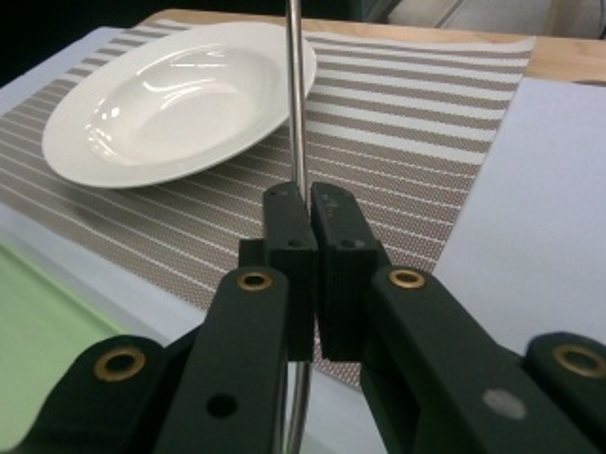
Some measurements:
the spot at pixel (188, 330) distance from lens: 0.21 metres
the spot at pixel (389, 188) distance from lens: 0.25 metres
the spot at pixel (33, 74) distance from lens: 0.46 metres
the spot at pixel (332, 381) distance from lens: 0.18 metres
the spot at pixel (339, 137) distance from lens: 0.29 metres
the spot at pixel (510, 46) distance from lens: 0.33 metres
